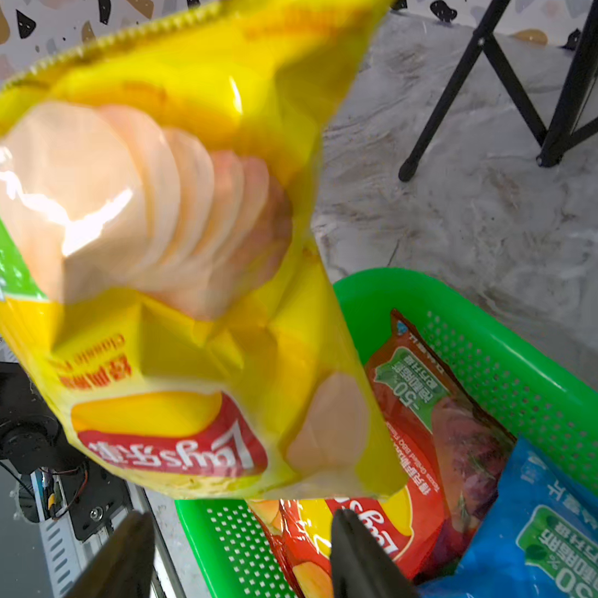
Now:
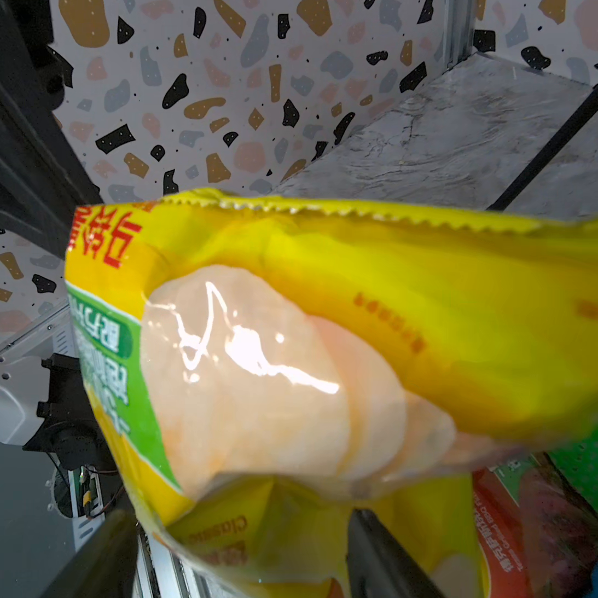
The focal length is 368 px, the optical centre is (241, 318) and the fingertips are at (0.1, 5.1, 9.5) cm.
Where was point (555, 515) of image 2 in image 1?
[465, 436]
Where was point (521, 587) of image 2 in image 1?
[438, 505]
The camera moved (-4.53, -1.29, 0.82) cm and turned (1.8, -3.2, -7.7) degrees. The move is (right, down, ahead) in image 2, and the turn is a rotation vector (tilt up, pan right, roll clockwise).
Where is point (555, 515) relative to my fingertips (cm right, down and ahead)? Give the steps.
Match in image 1: (465, 436)
Lens distortion: small
With the camera's turn undone = (465, 436) rotated by (-1.8, 3.2, 7.7) degrees = (477, 485)
Parallax in x = 477 − 555 = -78 px
Pixels from centre = 477 − 241 = 236 px
Depth = (focal length × move right − pixels from centre × move ahead) ÷ parallax = (368 × (-4.53) − 236 × 0.82) ÷ (-78) = (-1667.04 − 193.52) ÷ (-78) = -1860.56 ÷ (-78) = 23.9 cm
Right of the camera ≈ 20.5 cm
Down from the camera ≈ 11.9 cm
From the fingertips = (right, down, depth) − fingertips = (20.5, 11.9, 23.9) − (0.1, 5.1, 9.5) = (20.4, 6.8, 14.4) cm
Between the fingers? no
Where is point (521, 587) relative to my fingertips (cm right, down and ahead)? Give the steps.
Match in image 1: (438, 505)
Lens distortion: small
With the camera's turn undone = (438, 505) rotated by (-1.8, 3.2, 7.7) degrees = (440, 553)
Parallax in x = 440 − 521 = -81 px
Pixels from centre = 440 − 241 = 199 px
Depth = (focal length × move right − pixels from centre × move ahead) ÷ parallax = (368 × (-4.53) − 199 × 0.82) ÷ (-81) = (-1667.04 − 163.18) ÷ (-81) = -1830.22 ÷ (-81) = 22.6 cm
Right of the camera ≈ 17.2 cm
Down from the camera ≈ 15.5 cm
From the fingertips = (right, down, depth) − fingertips = (17.2, 15.5, 22.6) − (0.1, 5.1, 9.5) = (17.1, 10.4, 13.1) cm
Between the fingers? no
